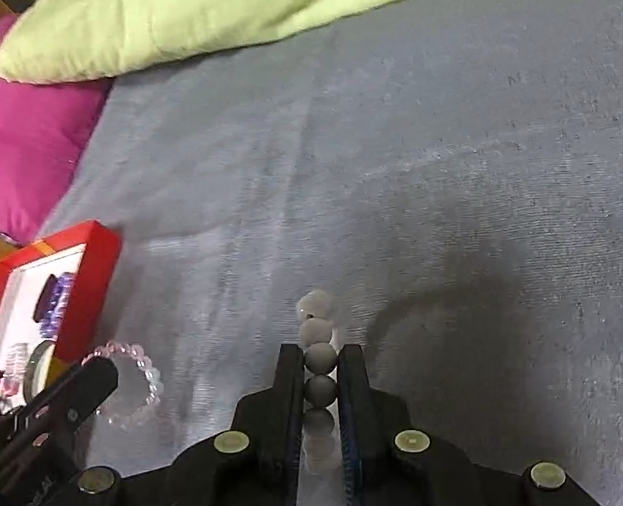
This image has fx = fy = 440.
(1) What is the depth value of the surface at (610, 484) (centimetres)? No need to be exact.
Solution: In camera coordinates, the surface at (610, 484) has a depth of 10 centimetres.
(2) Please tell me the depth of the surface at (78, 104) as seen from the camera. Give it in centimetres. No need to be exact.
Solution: Along the camera's viewing axis, the surface at (78, 104) is 50 centimetres out.
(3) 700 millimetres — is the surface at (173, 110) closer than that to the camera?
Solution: Yes
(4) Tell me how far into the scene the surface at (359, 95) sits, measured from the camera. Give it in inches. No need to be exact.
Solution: The range from the camera to the surface at (359, 95) is 11 inches.
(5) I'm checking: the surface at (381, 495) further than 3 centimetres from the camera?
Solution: Yes
